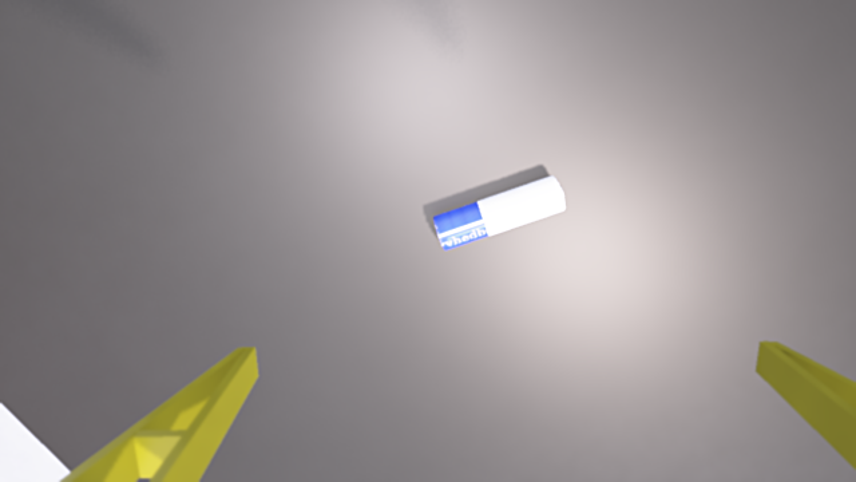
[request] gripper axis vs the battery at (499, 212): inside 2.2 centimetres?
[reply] yes
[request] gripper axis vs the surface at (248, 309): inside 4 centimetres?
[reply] no
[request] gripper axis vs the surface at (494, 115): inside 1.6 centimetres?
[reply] no
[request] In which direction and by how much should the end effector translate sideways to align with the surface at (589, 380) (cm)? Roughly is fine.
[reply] 6 centimetres right, approximately.
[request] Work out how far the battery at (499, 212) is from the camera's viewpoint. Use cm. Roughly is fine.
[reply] I'd estimate 23 centimetres.
